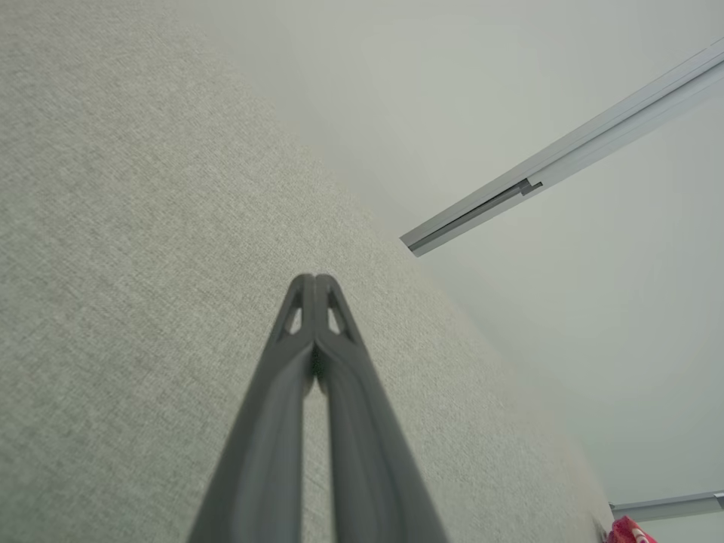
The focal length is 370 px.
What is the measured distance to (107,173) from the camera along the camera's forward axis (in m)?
0.167

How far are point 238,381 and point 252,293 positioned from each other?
5.0 centimetres

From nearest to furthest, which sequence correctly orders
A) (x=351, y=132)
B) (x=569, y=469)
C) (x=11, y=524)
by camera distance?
1. (x=11, y=524)
2. (x=569, y=469)
3. (x=351, y=132)

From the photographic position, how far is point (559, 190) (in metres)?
0.673

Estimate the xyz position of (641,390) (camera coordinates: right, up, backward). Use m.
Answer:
(0.640, -0.273, -0.903)

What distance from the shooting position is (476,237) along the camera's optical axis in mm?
753

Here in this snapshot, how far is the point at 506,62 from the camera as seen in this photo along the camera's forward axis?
56.2cm

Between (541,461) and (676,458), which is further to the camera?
(676,458)

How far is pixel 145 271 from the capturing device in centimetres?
16.0

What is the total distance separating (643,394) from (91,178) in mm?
1131

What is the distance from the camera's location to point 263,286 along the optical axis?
21.4 cm

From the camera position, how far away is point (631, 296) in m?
0.769

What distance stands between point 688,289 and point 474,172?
470 millimetres

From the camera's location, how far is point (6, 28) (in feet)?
0.524

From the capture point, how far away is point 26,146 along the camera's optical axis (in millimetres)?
142

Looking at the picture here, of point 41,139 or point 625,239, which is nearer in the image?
point 41,139

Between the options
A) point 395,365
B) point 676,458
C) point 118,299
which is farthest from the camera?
point 676,458

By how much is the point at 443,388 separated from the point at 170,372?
0.758 ft

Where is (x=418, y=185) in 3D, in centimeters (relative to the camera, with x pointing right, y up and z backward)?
(10.5, 16.0, -69.8)

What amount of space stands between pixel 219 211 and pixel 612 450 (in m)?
1.226

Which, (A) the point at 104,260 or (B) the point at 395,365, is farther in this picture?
(B) the point at 395,365

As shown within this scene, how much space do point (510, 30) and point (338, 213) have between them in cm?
42.6

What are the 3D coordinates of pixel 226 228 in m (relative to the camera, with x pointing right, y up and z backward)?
(-0.080, 0.026, -0.212)
